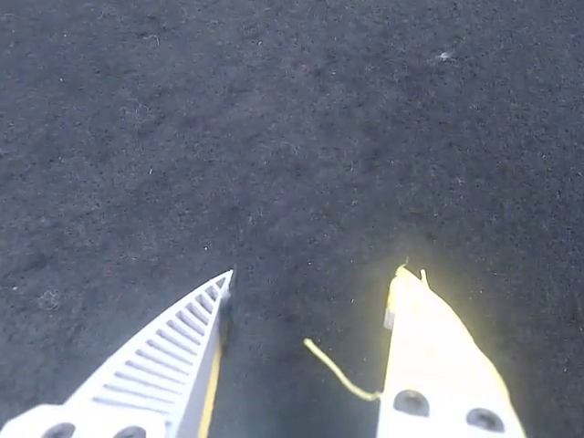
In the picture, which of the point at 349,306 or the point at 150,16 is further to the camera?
the point at 150,16

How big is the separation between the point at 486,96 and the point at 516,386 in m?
0.159

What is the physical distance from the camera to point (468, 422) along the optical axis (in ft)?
0.245

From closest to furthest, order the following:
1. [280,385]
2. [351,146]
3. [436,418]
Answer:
[436,418] < [280,385] < [351,146]

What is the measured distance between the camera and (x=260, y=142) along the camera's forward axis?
0.698 ft

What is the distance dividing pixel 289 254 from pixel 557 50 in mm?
229

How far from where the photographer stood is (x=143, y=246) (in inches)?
7.26

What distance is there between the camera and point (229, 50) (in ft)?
0.761

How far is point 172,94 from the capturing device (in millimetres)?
216

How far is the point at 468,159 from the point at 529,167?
0.036m

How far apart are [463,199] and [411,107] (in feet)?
0.195

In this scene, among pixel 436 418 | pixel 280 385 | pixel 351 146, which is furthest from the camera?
pixel 351 146

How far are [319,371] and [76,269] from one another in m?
0.112

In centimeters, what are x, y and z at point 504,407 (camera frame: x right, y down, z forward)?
(4.1, 3.6, 7.7)

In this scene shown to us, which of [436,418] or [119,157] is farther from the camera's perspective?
[119,157]

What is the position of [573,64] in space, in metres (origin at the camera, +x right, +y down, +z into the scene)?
(0.189, -0.097, 0.268)

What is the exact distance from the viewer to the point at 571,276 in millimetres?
210

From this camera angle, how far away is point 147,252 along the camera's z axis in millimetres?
184

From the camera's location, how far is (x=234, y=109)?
21.8 centimetres

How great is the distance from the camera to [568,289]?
207mm

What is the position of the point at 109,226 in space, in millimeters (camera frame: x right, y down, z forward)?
(-77, 6, 185)

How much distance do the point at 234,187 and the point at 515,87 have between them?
0.602 ft

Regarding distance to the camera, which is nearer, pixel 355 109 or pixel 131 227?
pixel 131 227
